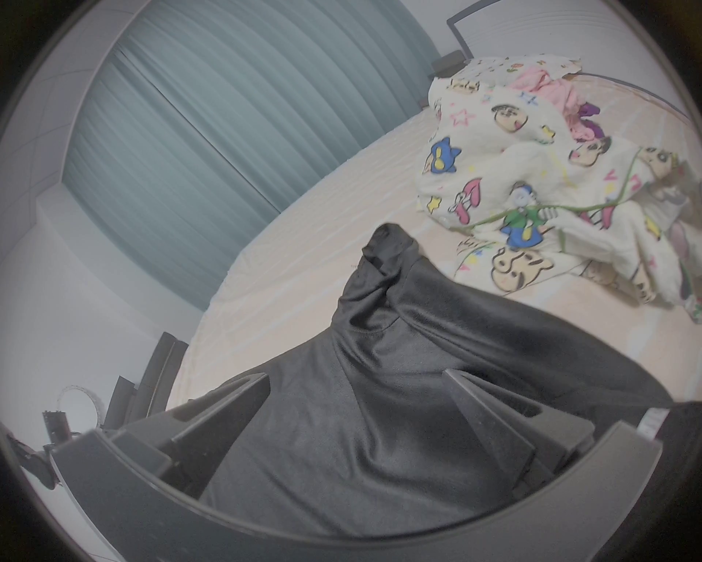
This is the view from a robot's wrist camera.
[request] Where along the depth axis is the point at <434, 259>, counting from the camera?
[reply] 7.4 inches
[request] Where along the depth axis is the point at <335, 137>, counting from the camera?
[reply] 43.3 inches
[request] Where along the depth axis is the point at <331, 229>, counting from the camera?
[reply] 15.8 inches
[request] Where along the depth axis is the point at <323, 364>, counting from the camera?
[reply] 7.0 inches
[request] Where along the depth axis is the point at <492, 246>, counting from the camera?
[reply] 5.2 inches
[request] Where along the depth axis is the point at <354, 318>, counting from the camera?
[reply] 7.0 inches
